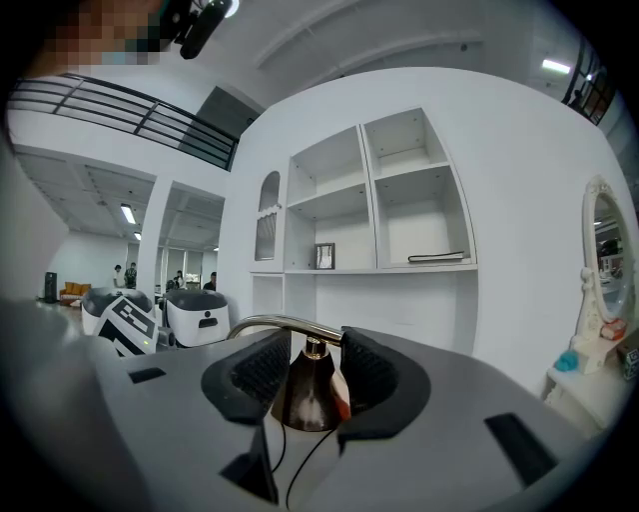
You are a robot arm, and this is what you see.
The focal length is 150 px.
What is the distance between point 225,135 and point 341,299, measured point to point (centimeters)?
331.4cm
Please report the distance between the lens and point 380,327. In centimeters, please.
62.6cm
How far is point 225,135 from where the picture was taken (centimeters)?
208.7cm
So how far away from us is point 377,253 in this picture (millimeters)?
449mm
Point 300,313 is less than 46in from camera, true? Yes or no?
yes
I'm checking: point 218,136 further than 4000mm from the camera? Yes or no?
no
